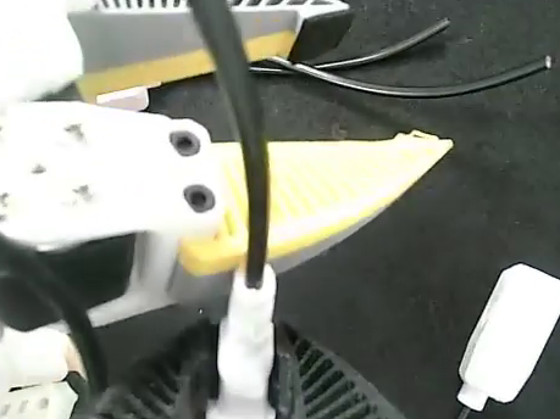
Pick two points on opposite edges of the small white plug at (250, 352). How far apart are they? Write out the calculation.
Physical span ~ 1.2 cm
Edges: (218, 352), (274, 353)
Span in pixels = sqrt((274 - 218)**2 + (353 - 352)**2) = 56 px
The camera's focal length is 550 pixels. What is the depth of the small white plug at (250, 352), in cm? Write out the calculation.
Depth = focal length * physical span / span in pixels = 550 * 1.2 / 56 = 11.8 cm
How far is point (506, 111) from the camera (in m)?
0.245
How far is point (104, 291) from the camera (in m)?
0.096
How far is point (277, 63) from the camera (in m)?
0.258
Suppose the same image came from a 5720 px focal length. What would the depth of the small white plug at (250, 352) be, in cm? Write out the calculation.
Depth = focal length * physical span / span in pixels = 5720 * 1.2 / 56 = 122.6 cm
